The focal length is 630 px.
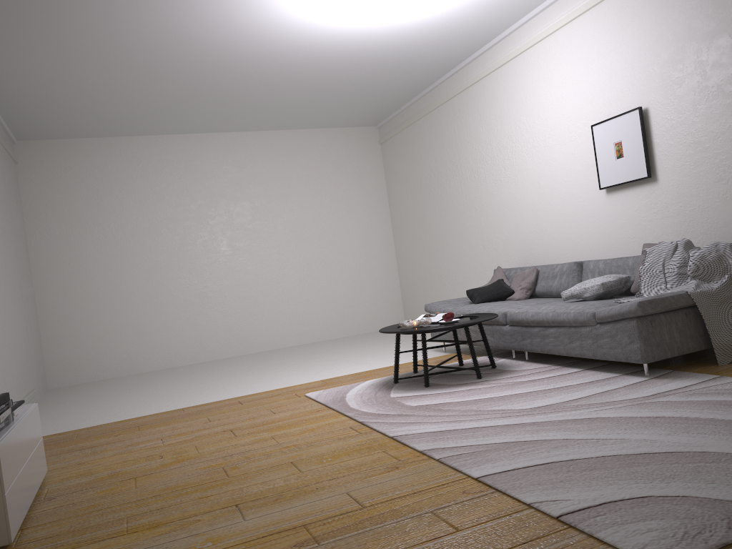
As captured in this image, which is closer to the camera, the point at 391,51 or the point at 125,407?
the point at 125,407

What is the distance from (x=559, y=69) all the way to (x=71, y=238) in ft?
21.0

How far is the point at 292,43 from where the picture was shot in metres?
6.12

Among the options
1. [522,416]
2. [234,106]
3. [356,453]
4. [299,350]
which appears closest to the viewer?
[356,453]

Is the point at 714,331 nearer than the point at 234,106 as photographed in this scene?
Yes

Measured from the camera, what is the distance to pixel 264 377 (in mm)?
6508

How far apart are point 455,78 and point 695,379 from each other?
5.10 m

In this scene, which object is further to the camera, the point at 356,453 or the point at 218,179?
the point at 218,179

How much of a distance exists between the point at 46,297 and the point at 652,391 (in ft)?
24.6

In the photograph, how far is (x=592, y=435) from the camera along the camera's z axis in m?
2.91

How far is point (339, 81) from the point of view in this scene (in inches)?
295

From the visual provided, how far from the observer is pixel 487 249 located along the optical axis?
754cm

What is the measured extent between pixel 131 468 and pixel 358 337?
584cm

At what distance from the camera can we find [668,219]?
5.03 metres

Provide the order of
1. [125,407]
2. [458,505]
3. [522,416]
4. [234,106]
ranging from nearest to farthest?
[458,505]
[522,416]
[125,407]
[234,106]

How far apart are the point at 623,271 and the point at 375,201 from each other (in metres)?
5.48

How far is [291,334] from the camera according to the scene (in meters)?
9.37

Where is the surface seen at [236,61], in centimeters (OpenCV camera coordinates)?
(-157, -216, 641)

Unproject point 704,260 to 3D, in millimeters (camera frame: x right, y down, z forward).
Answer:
(2101, -98, 4250)

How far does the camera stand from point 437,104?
8164mm

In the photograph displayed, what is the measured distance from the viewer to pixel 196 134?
899 centimetres

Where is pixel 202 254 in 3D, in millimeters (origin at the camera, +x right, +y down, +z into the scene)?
(-2664, -298, 8943)

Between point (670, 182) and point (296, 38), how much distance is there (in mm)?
3606
